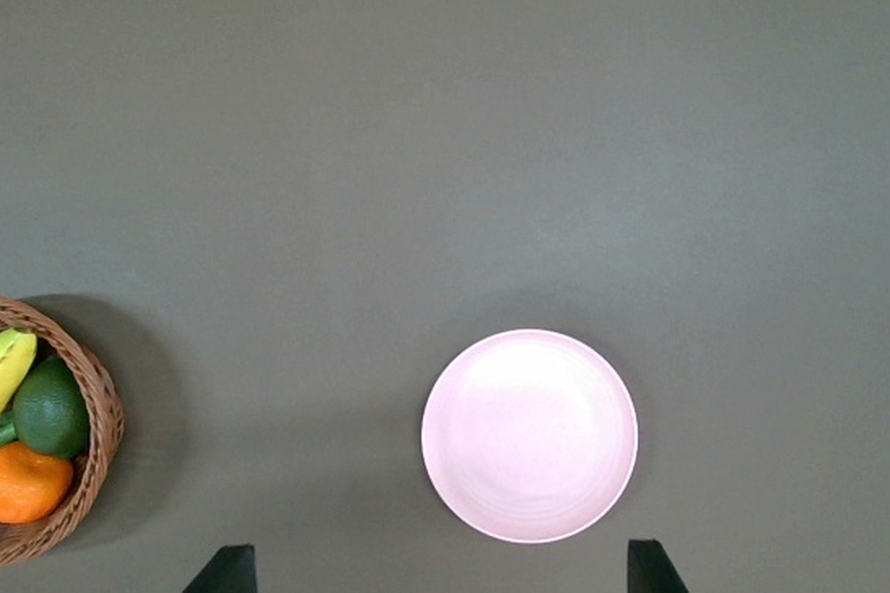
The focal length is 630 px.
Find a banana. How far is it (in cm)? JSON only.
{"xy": [0, 362], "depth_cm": 52.1}
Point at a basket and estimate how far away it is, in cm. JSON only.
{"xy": [8, 544], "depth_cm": 55.7}
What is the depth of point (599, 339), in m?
0.589
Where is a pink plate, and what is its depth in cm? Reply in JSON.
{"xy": [529, 422], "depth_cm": 58.8}
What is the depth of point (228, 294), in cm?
60.2
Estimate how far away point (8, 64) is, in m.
0.604
